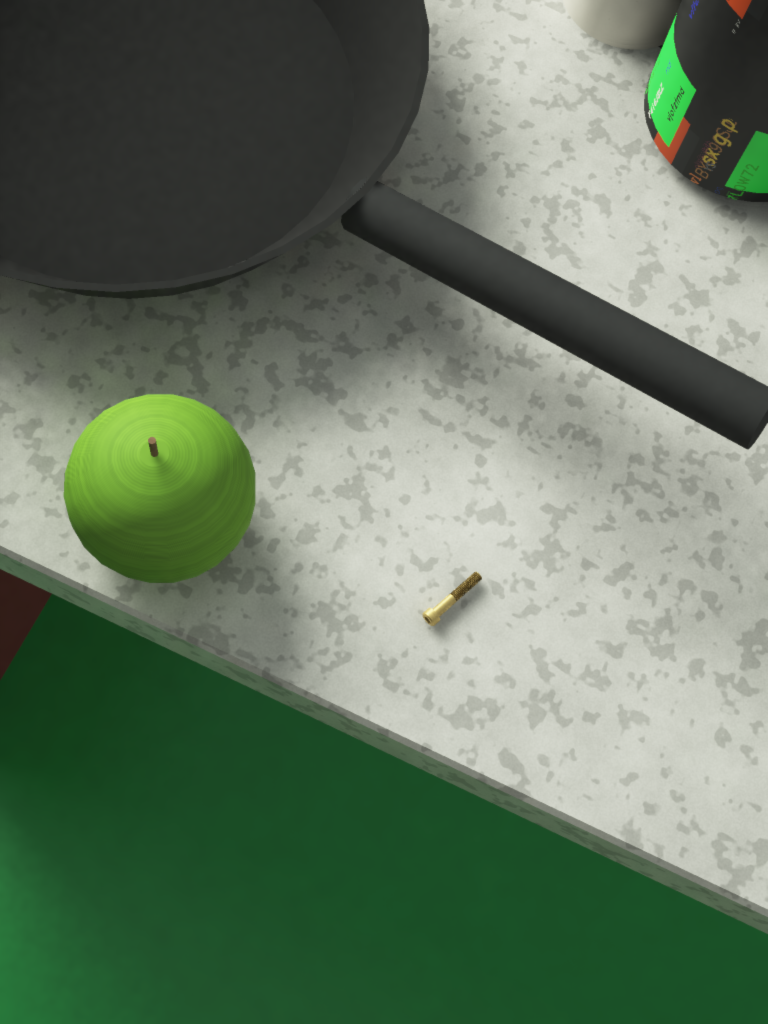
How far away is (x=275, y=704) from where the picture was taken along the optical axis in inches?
51.42

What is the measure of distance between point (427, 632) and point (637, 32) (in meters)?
0.287

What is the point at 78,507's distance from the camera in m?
0.411

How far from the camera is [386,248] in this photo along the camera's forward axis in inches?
18.46

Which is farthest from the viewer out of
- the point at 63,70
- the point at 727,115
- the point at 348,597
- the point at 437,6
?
the point at 437,6

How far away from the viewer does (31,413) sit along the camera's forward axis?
47.1cm

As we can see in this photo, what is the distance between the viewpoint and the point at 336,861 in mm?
1255

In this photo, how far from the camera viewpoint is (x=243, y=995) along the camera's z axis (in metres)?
1.202

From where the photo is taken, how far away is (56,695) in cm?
128.9

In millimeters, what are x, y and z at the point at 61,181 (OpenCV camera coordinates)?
(-129, -133, 504)

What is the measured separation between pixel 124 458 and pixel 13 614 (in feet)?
2.910

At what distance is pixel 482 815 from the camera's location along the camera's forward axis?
50.56 inches

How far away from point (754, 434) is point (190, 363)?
0.692 ft

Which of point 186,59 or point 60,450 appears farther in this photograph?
point 186,59

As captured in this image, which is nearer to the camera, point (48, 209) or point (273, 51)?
point (48, 209)

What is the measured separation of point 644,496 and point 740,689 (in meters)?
0.080

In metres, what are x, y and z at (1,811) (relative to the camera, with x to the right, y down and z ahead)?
(-0.378, 0.296, 1.243)
